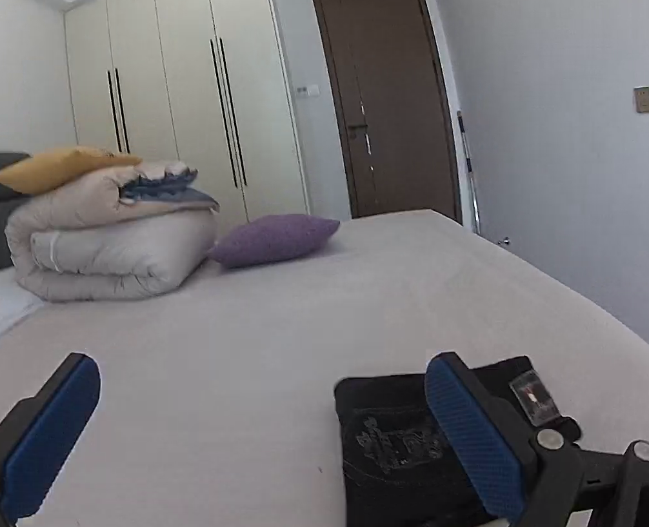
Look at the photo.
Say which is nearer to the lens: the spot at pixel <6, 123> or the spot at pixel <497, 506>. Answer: the spot at pixel <497, 506>
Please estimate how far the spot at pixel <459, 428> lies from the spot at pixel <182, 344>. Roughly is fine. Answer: approximately 747 mm
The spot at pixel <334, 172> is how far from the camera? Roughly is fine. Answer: approximately 3500 mm
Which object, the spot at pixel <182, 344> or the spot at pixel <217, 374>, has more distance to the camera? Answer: the spot at pixel <182, 344>
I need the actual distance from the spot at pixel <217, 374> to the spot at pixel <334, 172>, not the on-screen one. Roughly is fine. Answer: approximately 3045 mm
